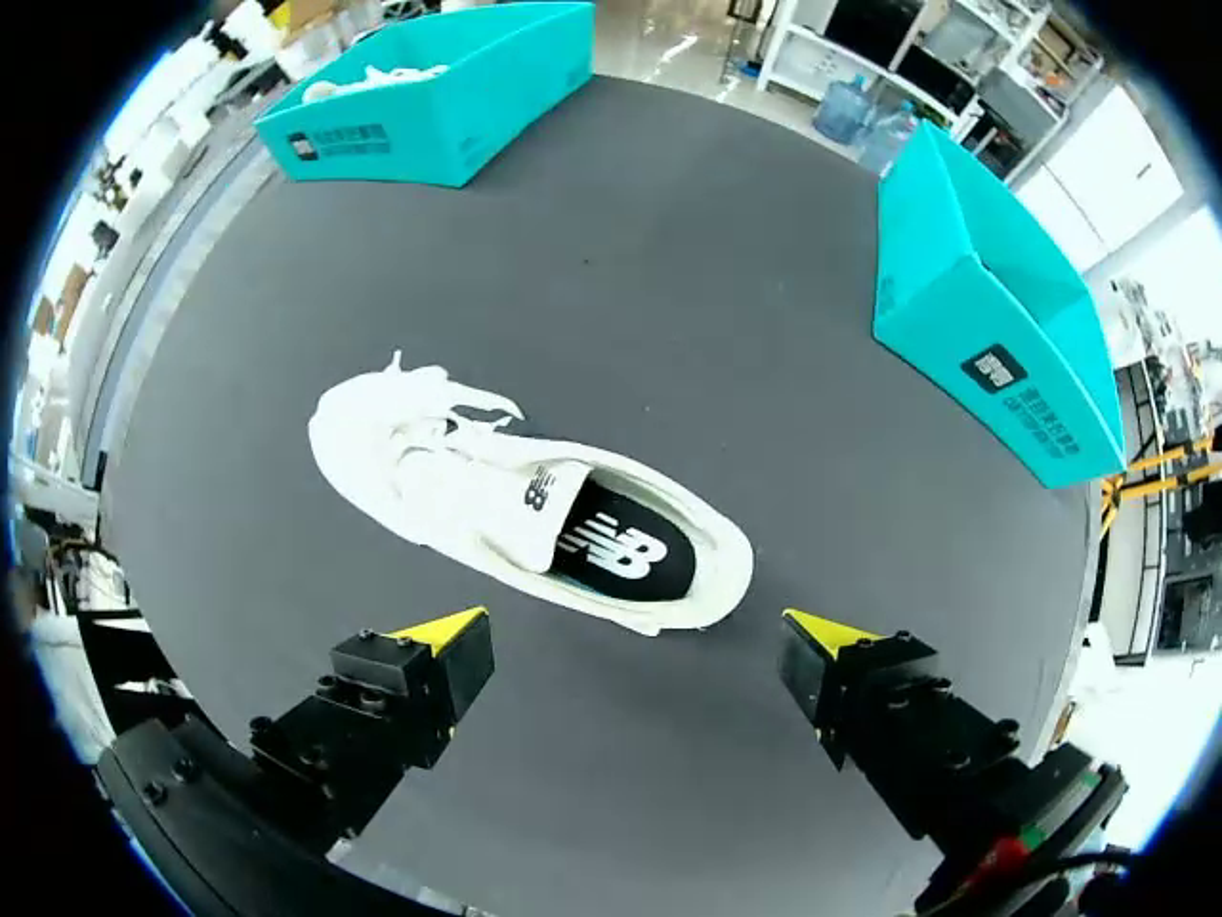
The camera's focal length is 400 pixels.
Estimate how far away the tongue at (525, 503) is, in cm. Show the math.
Physical size: about 4.4 cm
Endpoints: (505, 554), (543, 462)
Apparent size = sqrt((543 - 505)^2 + (554 - 462)^2) = 100 px
Depth = focal length * physical size / apparent size = 400 * 4.4 / 100 = 17.6 cm
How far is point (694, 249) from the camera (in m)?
0.308
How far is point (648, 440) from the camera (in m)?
0.274
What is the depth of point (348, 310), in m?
0.269
